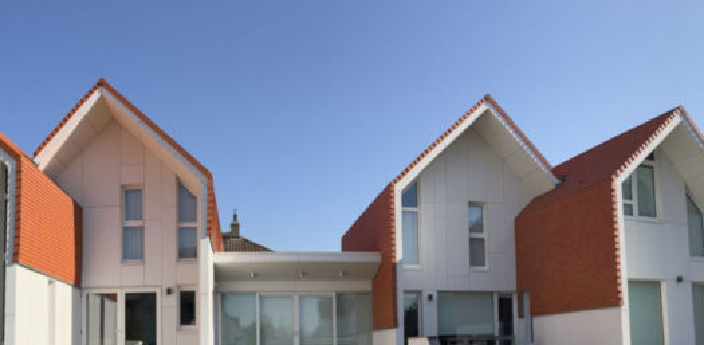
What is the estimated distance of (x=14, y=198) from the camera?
12.3m

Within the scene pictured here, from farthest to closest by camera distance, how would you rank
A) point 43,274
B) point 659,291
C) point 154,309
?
1. point 659,291
2. point 154,309
3. point 43,274

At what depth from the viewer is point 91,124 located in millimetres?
15467

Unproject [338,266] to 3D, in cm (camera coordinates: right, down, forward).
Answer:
(-32, 205, 1702)

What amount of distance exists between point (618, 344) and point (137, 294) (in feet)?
31.3

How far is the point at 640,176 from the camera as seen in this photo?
18655mm

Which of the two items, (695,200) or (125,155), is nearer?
(125,155)

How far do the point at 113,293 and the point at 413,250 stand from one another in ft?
22.0

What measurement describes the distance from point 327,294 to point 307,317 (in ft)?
2.23

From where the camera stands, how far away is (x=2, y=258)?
44.4 ft

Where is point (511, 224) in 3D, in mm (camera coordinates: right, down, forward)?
(3696, 1242, 18934)

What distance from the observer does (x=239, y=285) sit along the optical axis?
17.0 m

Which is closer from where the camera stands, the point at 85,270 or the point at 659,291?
the point at 85,270

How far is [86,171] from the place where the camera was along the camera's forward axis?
15.8 metres

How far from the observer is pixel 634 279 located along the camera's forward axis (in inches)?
711

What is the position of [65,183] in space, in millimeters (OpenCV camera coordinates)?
(-6069, 232, 15858)

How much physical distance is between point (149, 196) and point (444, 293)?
7024 millimetres

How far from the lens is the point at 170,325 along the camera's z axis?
50.5 feet

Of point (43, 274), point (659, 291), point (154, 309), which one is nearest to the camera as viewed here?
point (43, 274)

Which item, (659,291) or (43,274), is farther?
(659,291)

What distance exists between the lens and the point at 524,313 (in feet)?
60.8

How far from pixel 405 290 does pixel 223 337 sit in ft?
13.7

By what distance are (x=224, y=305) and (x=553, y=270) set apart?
724 cm
